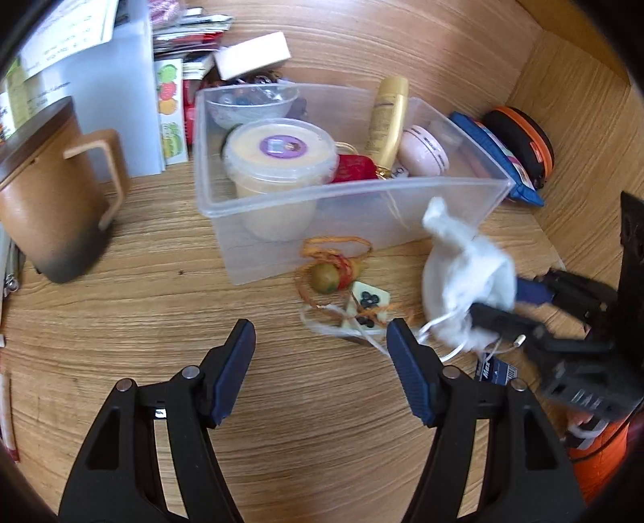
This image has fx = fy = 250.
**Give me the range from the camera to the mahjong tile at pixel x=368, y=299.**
~157 mm

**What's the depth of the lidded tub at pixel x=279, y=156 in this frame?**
~128 mm

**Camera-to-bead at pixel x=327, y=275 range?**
~148 mm

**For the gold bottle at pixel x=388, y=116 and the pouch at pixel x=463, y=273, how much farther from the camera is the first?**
~79 mm

